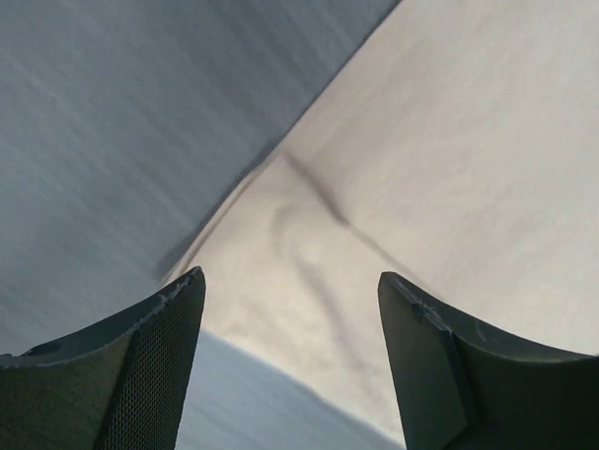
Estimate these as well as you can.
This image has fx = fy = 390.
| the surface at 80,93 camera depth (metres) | 0.214 |
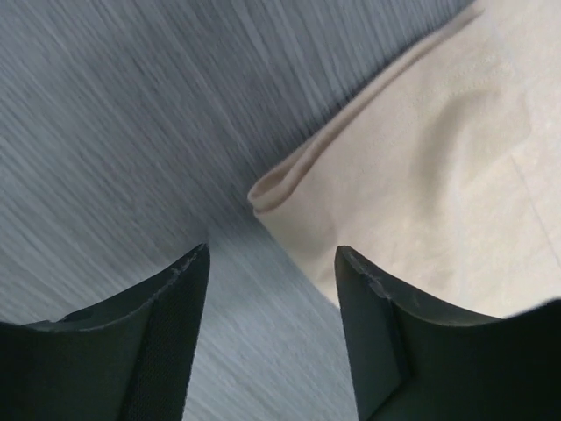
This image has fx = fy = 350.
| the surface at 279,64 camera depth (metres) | 0.134 |
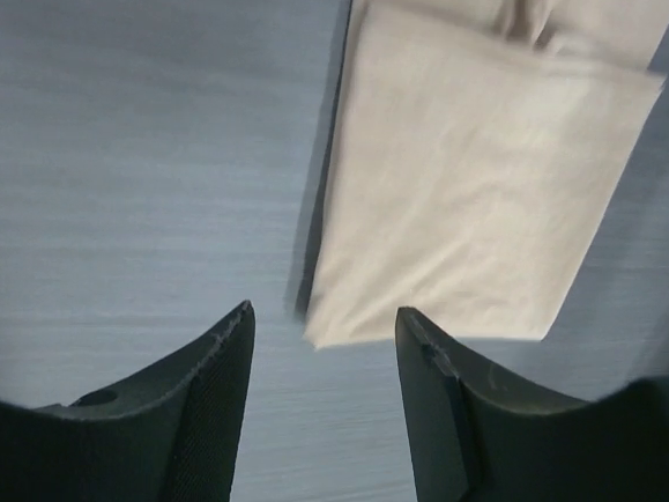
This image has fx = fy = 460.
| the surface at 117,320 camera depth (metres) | 0.272 |
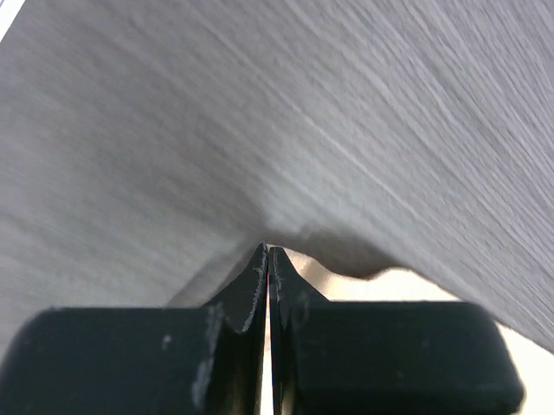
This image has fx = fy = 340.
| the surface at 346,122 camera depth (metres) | 0.147 |
